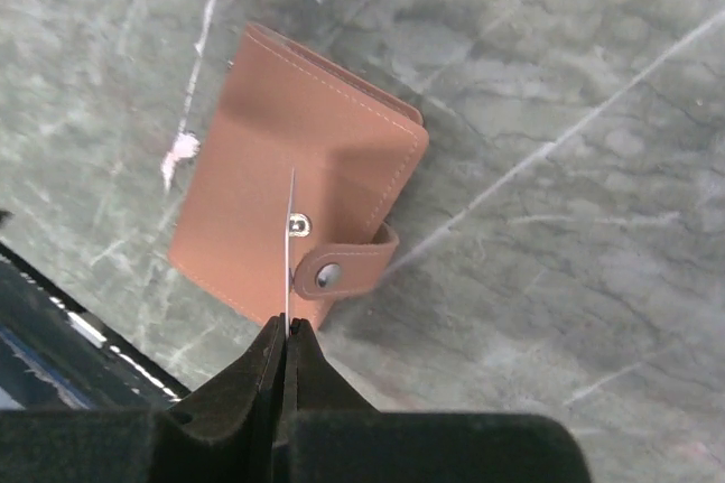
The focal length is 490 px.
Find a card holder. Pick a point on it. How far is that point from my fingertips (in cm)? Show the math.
Where the fingertips would meet: pixel (289, 326), depth: about 14.9 cm
Card holder: pixel (304, 119), depth: about 17.0 cm
Forward = object depth - fingertip depth = 17.0 - 14.9 = 2.1 cm
Right of the fingertips: about 0.4 cm
Down from the fingertips: about -7.0 cm
Total distance = sqrt(forward^2 + right^2 + down^2) = sqrt(2.1^2 + 0.4^2 + (-7.0)^2) = 7.3 cm
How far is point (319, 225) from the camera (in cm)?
18.0
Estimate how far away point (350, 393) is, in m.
0.087
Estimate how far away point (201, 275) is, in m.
0.211
